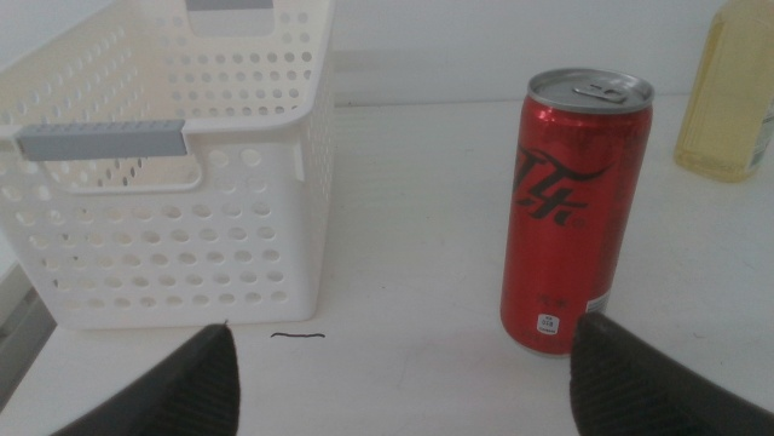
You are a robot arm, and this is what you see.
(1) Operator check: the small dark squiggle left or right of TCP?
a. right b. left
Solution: b.
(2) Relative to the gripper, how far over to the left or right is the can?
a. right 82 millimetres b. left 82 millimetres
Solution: a.
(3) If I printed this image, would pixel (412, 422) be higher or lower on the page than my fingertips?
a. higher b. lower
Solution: b.
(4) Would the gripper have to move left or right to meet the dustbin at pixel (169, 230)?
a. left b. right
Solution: a.
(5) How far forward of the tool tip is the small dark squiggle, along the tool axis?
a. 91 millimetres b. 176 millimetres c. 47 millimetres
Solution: b.
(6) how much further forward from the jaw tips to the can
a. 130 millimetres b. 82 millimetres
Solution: a.
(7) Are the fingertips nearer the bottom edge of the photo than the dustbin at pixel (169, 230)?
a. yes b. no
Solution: a.
